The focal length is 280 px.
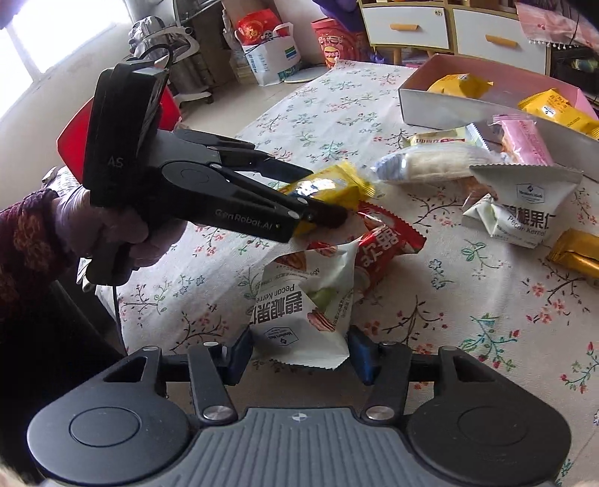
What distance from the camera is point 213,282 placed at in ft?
0.745

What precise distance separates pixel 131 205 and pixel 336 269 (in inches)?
5.12

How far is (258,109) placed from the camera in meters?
1.295

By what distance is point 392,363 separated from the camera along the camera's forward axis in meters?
0.080

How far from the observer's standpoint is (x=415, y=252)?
6.39 inches

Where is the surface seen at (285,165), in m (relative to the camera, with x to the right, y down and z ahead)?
(-0.014, -0.089, 0.238)

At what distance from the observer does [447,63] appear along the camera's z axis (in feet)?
1.014

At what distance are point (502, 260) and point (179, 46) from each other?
6.863 ft

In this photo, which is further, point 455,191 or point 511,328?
point 455,191

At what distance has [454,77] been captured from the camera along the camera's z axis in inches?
9.35

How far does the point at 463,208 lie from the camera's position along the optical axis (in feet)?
0.605

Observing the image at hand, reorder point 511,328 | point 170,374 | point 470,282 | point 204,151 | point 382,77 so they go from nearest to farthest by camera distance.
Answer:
point 170,374, point 511,328, point 470,282, point 204,151, point 382,77

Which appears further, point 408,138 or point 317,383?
point 408,138

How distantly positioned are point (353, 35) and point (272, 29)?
497 millimetres

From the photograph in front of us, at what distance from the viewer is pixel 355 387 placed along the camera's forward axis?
147mm

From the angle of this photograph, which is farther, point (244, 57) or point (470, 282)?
point (244, 57)

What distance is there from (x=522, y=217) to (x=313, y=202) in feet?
0.447

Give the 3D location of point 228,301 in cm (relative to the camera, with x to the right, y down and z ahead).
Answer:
(-5.6, 2.8, 21.1)

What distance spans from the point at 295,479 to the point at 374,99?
0.423m

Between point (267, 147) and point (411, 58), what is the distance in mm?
1097

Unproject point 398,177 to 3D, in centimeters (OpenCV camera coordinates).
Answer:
(7.9, -7.1, 20.9)

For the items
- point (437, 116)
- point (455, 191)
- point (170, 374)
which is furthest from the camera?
point (437, 116)

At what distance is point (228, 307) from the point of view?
0.208 meters
